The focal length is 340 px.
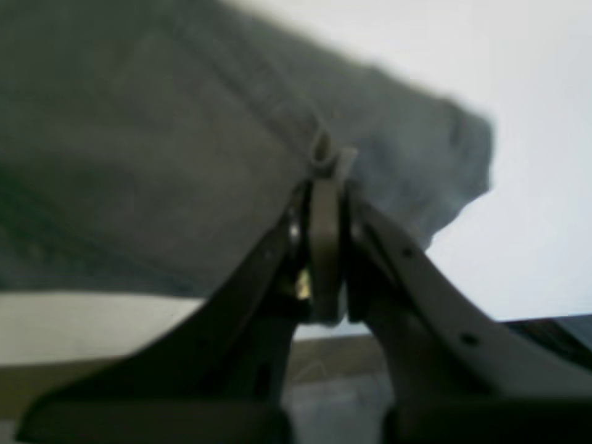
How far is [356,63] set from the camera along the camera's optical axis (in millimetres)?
166

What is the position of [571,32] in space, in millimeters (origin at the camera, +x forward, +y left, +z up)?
(210, -188, 130)

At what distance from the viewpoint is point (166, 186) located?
15.3cm

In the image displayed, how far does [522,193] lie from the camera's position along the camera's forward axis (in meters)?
0.274

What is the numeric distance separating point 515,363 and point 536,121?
0.847 feet

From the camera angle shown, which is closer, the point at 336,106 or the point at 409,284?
the point at 409,284

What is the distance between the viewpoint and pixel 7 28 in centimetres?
11.5

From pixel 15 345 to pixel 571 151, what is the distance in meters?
0.402

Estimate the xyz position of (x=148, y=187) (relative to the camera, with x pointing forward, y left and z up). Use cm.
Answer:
(15.1, 6.2, 1.5)

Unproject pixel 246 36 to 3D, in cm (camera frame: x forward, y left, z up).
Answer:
(14.2, 2.0, 7.6)

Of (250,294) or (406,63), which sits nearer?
(250,294)

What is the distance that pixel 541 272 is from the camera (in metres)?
0.356

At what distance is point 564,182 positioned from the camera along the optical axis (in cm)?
28.8

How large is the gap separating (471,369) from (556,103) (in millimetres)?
279

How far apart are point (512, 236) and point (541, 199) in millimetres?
42

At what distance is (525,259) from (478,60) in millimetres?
234

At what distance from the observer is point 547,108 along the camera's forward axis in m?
0.235

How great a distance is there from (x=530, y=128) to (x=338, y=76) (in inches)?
6.84

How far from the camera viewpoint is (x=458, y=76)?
0.191 meters

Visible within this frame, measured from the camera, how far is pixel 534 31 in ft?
0.653

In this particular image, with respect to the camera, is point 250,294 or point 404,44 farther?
point 404,44
